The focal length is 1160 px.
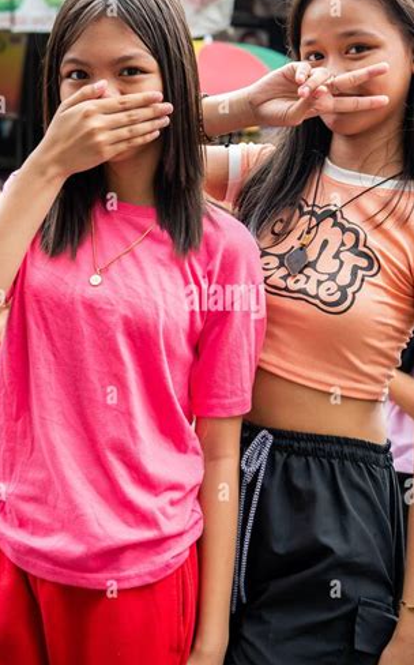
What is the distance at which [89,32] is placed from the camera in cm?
182

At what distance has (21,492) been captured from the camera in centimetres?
181

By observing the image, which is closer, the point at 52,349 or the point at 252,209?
the point at 52,349

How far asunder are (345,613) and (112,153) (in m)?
0.86

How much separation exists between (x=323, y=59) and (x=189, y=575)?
3.02 feet

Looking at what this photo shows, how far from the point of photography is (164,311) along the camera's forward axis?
1.82 meters

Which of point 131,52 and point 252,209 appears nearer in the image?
point 131,52

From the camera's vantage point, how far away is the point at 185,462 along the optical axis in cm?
187

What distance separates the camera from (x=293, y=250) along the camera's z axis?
2.06 meters

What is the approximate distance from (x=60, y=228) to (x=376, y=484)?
0.71m

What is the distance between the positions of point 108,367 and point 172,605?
392 millimetres

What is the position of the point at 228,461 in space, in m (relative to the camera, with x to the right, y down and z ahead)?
(0.03, 0.21, 1.92)

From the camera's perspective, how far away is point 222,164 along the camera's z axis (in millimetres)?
2354

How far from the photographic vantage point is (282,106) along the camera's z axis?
2100 mm

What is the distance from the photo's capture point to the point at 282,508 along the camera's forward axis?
6.52 feet

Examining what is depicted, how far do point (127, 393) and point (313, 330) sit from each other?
1.22ft

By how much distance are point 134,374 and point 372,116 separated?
644 millimetres

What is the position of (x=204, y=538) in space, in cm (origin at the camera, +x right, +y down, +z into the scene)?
(0, 34, 190)

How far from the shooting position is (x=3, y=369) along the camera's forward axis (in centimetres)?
186

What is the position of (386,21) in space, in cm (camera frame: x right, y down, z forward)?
(31, -54, 202)

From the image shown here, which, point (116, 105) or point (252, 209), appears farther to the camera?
point (252, 209)
